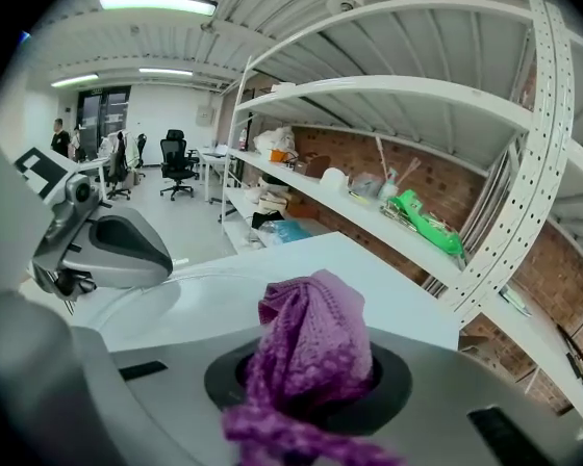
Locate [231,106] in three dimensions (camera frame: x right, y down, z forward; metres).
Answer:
(-1.579, -3.181, 3.344)

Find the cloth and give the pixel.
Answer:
(312, 339)

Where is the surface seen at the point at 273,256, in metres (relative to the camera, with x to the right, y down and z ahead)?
(-0.027, 0.034, 0.228)

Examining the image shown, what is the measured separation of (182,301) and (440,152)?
1127 mm

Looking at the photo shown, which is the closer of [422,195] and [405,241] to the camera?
[405,241]

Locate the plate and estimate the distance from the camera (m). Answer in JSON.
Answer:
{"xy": [172, 298], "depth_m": 0.135}

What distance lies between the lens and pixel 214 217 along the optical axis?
224.6 centimetres

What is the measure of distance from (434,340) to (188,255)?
189.0 centimetres

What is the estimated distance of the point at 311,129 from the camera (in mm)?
1413

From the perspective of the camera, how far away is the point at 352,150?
3.640 feet

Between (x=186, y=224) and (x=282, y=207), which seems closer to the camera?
(x=282, y=207)

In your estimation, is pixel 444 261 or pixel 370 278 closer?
pixel 370 278

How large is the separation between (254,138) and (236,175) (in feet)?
3.05

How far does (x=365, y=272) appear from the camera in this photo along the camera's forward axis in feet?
0.76

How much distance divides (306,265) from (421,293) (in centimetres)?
20.3

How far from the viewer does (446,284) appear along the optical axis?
260 mm

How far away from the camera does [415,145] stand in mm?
679

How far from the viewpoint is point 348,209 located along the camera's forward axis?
482 millimetres

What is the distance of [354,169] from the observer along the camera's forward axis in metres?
1.13
